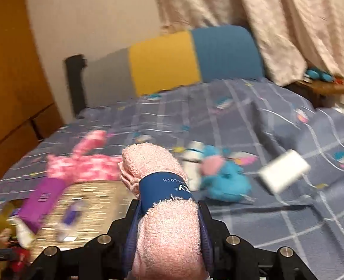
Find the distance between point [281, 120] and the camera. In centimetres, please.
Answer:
Around 48.2 cm.
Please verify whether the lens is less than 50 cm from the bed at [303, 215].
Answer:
Yes.
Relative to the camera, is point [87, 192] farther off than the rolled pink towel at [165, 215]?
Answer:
Yes.
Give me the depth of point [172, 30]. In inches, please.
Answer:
Around 42.0 in.
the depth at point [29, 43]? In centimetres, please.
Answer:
Around 105.2 cm.
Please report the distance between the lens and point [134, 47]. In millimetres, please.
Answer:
Around 1006 mm.
